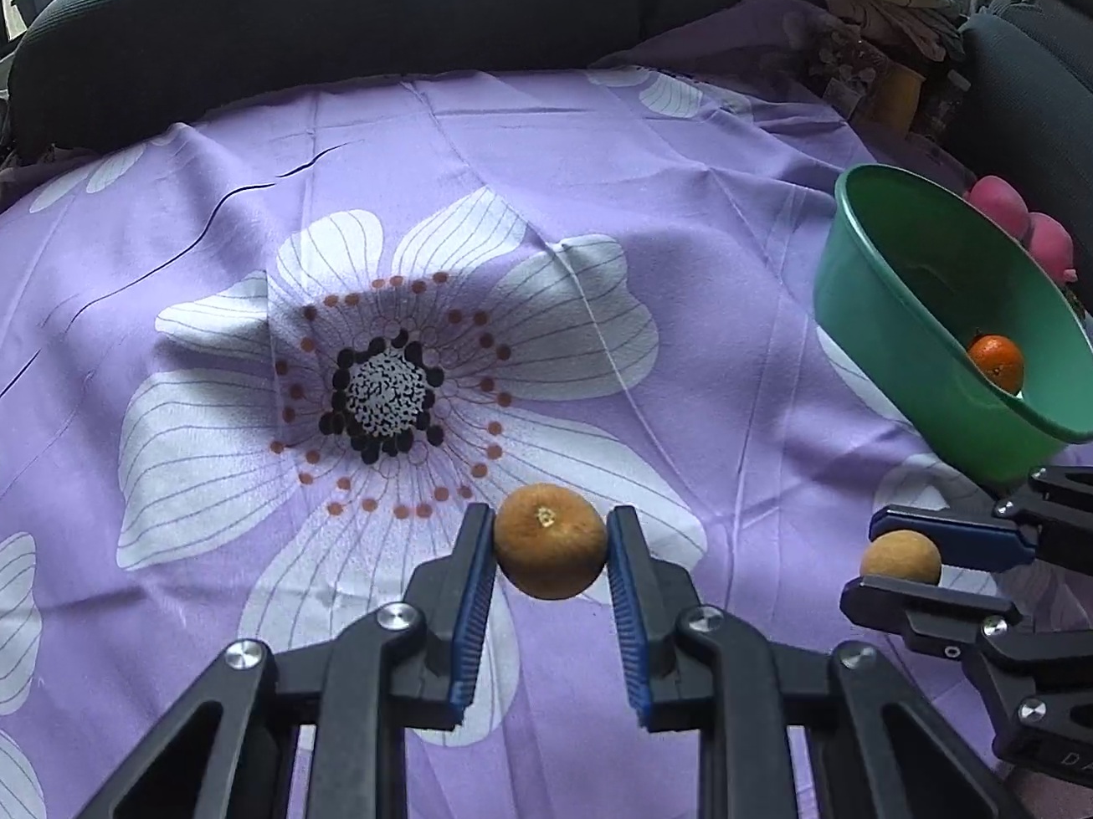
What is the distance between the cloth located at (639, 179) and the brown fruit located at (548, 541), measured point to point (millimeters)?
284
Find the distance between the brown fruit located at (548, 541) and the camera. (Unit: millimeters)
105
need width of the brown fruit located at (548, 541)
(Unit: millimeters)
25
Tell me the distance between the camera and the cloth located at (639, 179). (Unit: millimeters)
322
